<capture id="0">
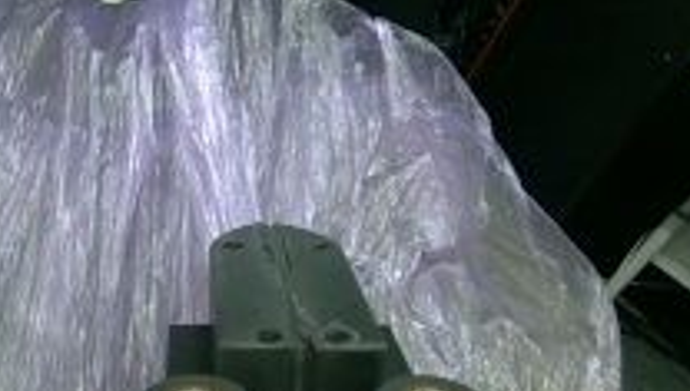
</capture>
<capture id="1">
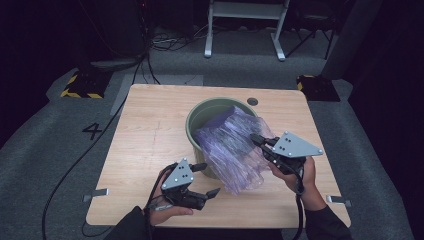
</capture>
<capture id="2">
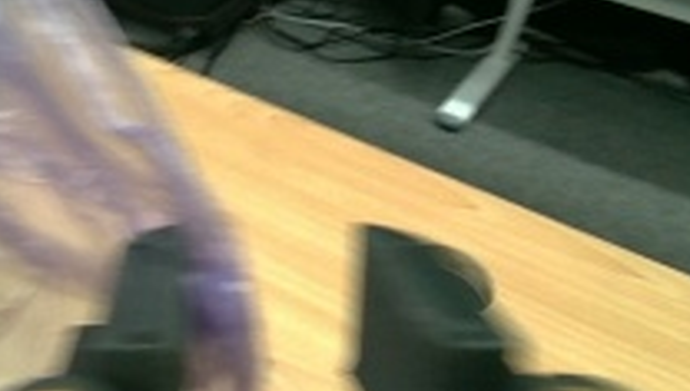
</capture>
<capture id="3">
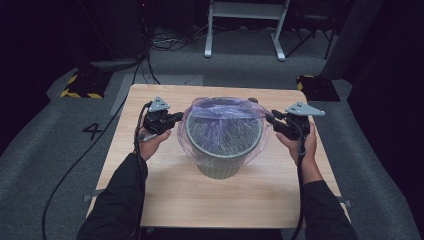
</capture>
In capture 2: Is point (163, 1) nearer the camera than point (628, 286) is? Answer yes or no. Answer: no
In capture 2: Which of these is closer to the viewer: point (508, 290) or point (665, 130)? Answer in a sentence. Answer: Between point (508, 290) and point (665, 130), the lens is nearest to point (508, 290).
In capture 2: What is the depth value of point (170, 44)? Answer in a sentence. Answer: From where the picture was taken, point (170, 44) is about 1.75 m away.
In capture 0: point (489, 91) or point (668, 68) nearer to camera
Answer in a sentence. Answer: Of point (489, 91) and point (668, 68), the camera is closer to point (668, 68).
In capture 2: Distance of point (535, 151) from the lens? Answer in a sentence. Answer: The camera is separated from point (535, 151) by 1.76 m.
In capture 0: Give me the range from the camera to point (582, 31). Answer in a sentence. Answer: Looking through the camera, point (582, 31) is about 1.91 m away.
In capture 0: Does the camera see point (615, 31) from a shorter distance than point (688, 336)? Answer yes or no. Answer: yes
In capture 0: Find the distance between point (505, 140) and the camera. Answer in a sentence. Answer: The distance from the camera to point (505, 140) comes out to 2.08 m.
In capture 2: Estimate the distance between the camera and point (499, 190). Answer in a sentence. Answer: Point (499, 190) lies at roughly 1.62 m from the camera.
